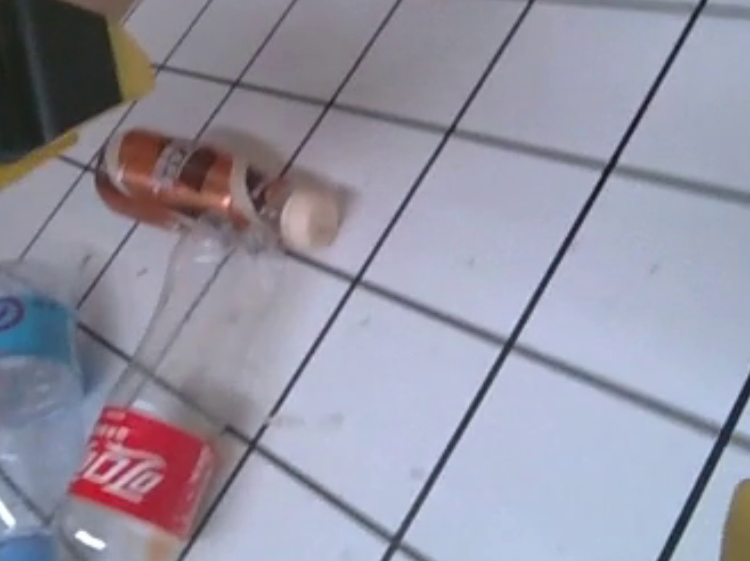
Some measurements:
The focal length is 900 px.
width of the red label seen at (147, 466) in scene = 6.0 cm
